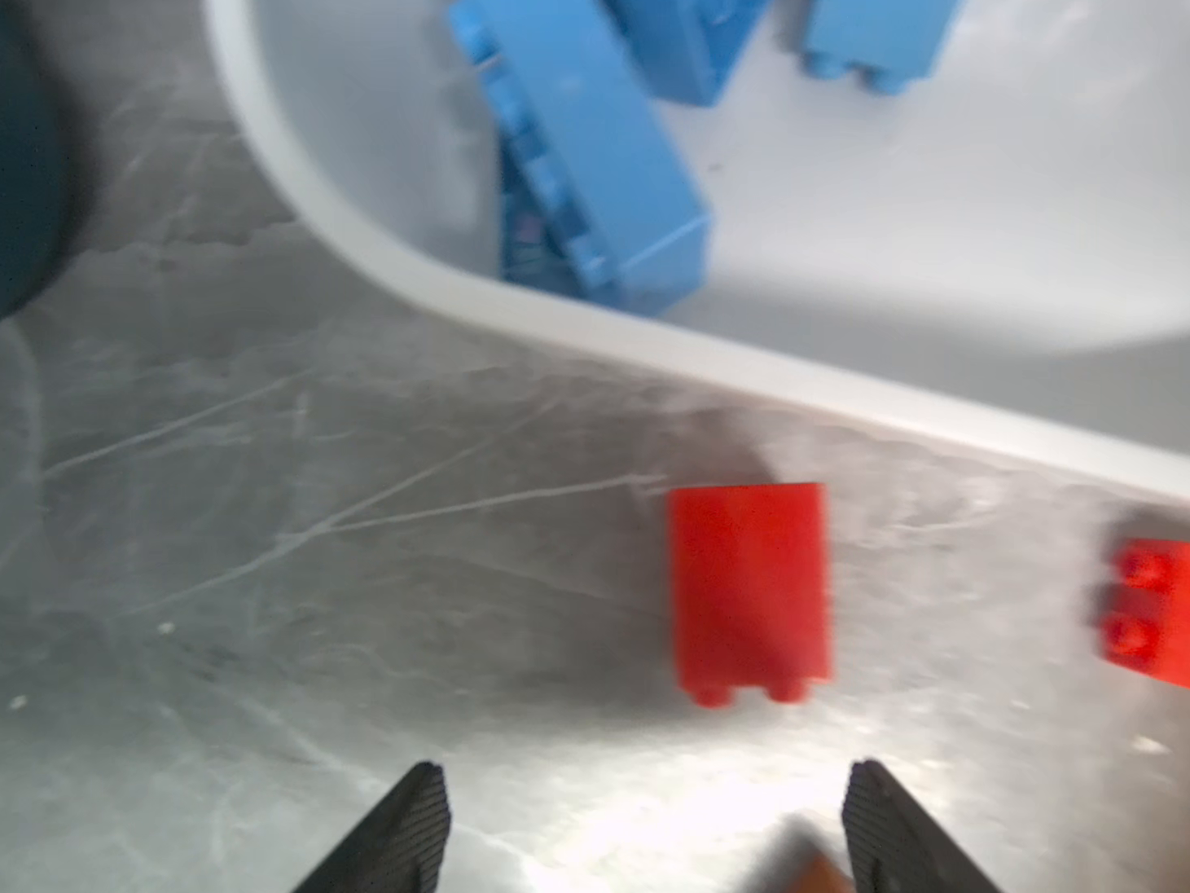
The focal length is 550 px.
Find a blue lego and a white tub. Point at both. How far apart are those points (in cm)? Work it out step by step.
Blue lego: at (626, 217), depth ≈ 9.6 cm
White tub: at (1115, 258), depth ≈ 14.4 cm
Offset across the image ≈ 12.7 cm
Depth offset = 14.4 - 9.6 = 4.8 cm
Distance = sqrt(offset across the image^2 + depth offset^2) = sqrt(12.7^2 + 4.8^2) = 13.6 cm
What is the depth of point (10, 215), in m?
0.124
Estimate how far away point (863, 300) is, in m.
0.141
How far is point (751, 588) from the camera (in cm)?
11.3
